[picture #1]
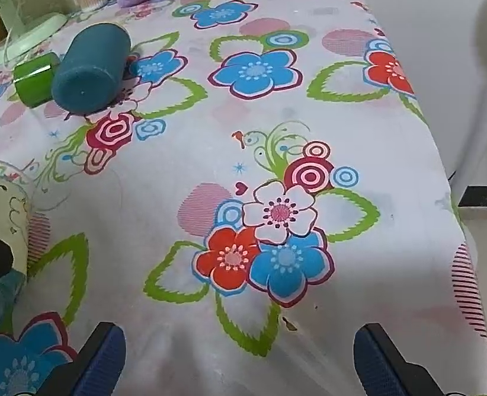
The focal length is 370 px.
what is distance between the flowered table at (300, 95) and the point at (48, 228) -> 20.7 centimeters
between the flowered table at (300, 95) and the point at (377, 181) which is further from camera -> the flowered table at (300, 95)
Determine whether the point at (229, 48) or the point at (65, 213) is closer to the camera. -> the point at (65, 213)
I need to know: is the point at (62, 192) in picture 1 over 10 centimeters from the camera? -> yes
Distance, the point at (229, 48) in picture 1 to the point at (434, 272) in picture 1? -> 28.3 centimeters
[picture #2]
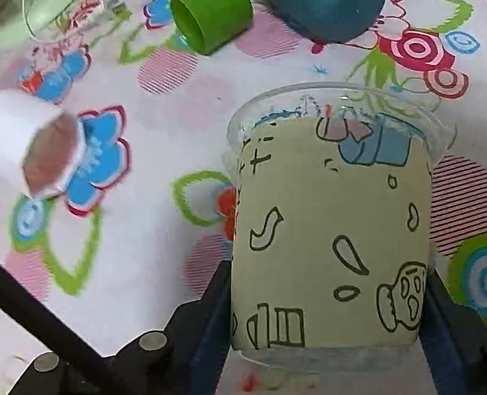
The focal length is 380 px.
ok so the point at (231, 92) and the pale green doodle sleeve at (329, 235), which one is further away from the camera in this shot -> the point at (231, 92)
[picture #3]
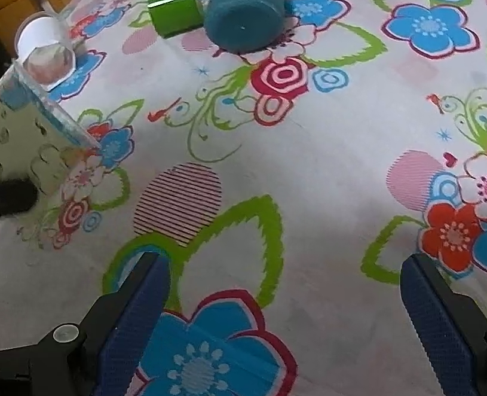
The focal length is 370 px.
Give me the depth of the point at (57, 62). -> 35.8 centimeters
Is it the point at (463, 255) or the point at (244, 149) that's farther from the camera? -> the point at (244, 149)
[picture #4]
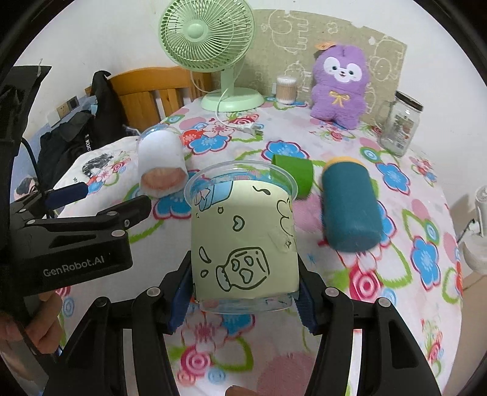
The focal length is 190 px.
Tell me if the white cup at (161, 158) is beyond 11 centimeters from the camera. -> yes
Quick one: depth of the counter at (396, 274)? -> 15.7 centimeters
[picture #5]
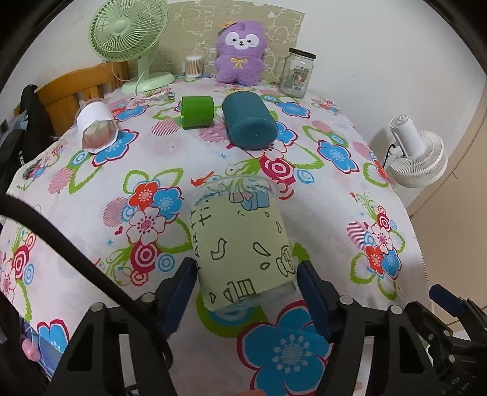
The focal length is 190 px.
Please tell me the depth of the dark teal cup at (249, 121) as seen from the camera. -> 21.1 centimeters
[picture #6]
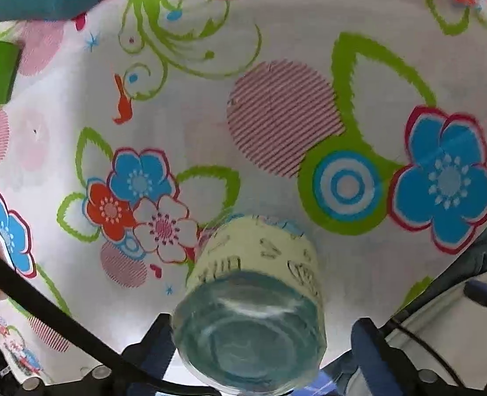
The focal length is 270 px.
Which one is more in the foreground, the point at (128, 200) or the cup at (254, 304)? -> the cup at (254, 304)
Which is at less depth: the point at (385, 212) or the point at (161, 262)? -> the point at (385, 212)
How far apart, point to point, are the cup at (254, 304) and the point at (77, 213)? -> 14.4 centimeters
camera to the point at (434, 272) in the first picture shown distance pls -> 16.0 centimeters
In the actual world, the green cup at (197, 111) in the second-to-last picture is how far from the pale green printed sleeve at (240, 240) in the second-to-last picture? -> 22.3 centimeters
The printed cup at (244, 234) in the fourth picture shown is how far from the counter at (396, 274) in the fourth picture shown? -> 20.9 centimeters
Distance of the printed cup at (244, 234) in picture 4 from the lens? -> 8.3 centimeters
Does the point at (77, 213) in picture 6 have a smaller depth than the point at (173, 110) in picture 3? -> yes
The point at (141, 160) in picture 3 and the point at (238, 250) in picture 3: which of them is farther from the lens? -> the point at (141, 160) in picture 3
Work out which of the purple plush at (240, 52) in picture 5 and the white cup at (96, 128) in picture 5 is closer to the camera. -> the white cup
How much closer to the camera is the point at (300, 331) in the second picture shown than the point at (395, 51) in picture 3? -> 15.0 centimeters
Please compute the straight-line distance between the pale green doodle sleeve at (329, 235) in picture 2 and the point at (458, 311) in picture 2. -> 4.0 centimeters
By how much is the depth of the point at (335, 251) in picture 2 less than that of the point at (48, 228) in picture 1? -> 13.5 centimeters
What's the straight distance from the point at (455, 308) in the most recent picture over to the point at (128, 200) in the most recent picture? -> 34.5 centimeters
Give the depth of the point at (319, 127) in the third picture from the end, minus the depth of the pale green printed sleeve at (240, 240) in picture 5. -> 26.1 centimeters
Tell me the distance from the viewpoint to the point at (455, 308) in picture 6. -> 22.2 centimeters
